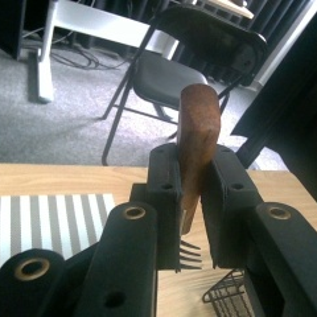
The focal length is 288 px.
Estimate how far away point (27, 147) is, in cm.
122.1
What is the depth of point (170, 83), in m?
1.193
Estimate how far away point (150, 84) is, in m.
1.110
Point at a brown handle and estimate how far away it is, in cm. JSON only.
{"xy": [198, 141], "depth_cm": 8.6}
